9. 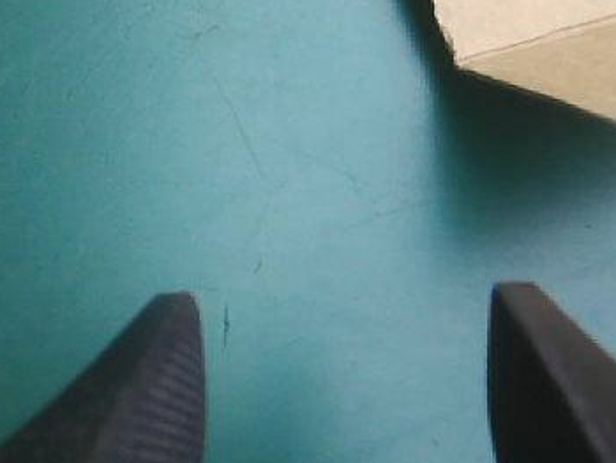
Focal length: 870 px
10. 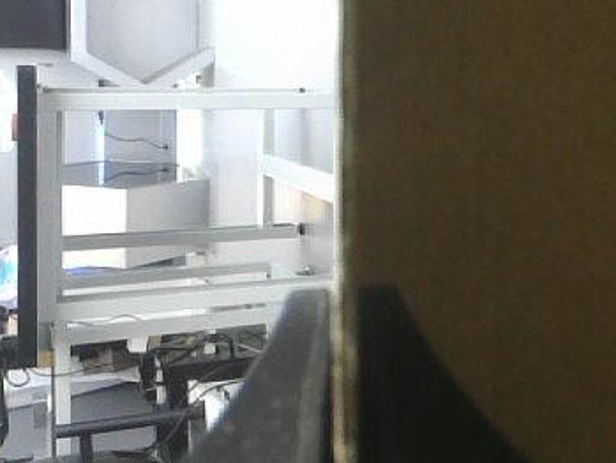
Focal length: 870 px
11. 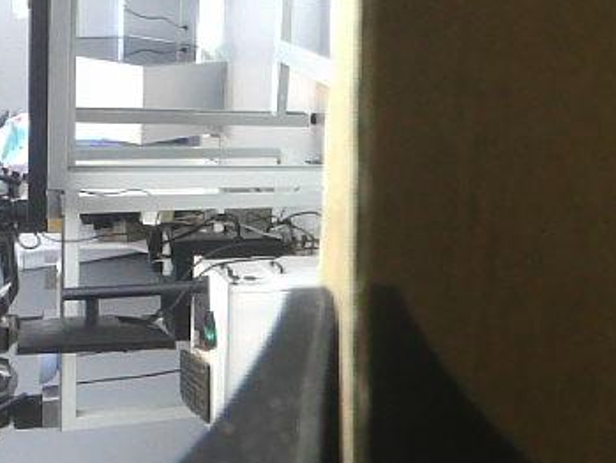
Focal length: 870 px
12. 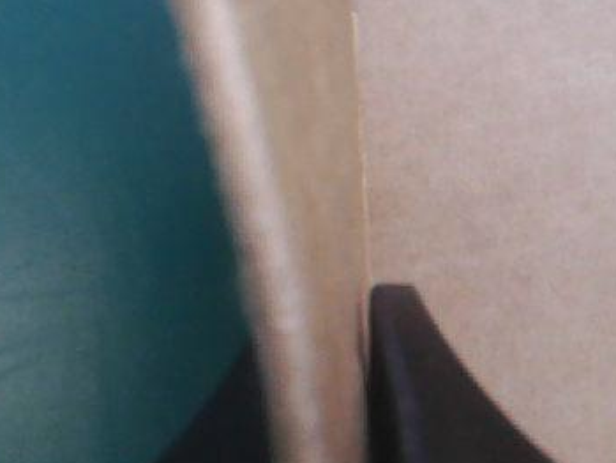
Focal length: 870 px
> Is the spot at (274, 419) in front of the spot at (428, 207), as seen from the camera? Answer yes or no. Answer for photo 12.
Yes.
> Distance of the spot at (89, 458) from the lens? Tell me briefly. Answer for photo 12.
18 centimetres, roughly.
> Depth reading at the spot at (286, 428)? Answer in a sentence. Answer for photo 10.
It's 9 centimetres away.
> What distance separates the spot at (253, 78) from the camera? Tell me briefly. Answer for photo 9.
About 22 centimetres.
